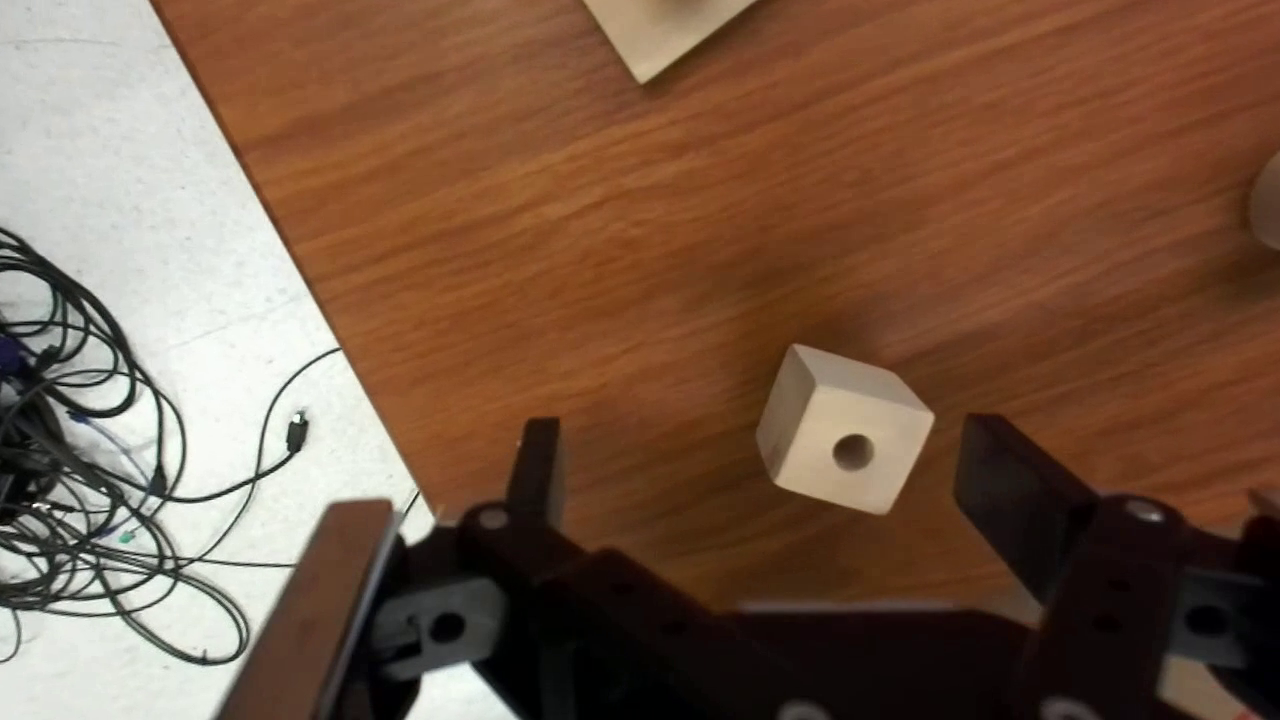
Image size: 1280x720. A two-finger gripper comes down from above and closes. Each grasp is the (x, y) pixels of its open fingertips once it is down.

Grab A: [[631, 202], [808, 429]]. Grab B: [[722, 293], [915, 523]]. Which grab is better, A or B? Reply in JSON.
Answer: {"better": "B", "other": "finger_hits_object"}

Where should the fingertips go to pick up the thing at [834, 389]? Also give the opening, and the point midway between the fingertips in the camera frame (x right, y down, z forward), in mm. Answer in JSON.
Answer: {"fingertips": [[798, 541], [860, 258]], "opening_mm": 80, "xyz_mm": [48, 13, 189]}

